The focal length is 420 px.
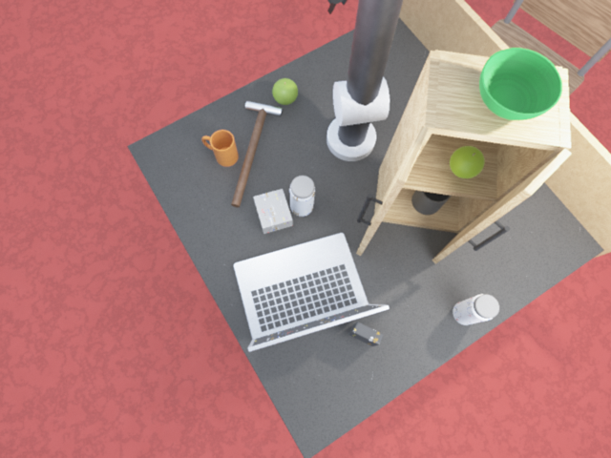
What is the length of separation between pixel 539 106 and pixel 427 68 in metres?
0.205

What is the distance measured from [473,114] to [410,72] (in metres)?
0.688

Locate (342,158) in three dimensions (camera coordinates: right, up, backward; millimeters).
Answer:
(108, 207, -1252)

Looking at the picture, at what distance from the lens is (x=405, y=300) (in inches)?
44.73

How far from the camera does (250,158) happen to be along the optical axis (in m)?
1.228

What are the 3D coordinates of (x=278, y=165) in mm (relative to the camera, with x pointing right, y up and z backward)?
(-81, 188, -1249)

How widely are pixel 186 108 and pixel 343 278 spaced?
151.3 centimetres

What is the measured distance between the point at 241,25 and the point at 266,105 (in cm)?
138.0

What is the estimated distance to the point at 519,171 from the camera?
866 mm

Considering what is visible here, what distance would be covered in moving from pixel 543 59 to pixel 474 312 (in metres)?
0.558

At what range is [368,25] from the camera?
0.829 m

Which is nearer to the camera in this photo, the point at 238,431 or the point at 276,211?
the point at 276,211

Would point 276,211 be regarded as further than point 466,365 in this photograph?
No

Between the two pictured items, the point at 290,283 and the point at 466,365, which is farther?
the point at 466,365

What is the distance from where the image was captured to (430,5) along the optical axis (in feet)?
4.196

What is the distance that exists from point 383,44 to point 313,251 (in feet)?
1.786

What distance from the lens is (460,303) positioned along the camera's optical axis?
3.570 feet

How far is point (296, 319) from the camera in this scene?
1.100 m

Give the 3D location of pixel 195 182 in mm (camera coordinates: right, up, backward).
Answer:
(-322, 135, -1225)

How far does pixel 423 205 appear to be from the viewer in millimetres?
1148

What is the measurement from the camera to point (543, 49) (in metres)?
1.820
